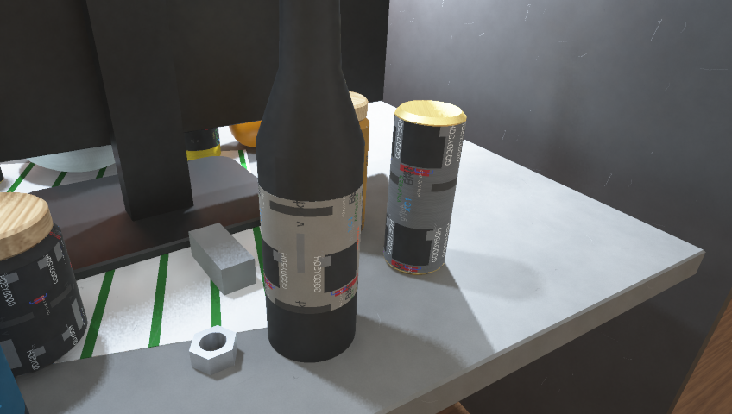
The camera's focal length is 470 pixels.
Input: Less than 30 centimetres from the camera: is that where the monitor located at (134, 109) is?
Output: No
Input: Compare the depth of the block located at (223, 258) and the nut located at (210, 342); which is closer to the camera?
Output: The nut
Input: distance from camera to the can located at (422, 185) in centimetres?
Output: ~34 centimetres
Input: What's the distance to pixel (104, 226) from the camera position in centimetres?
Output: ~41 centimetres
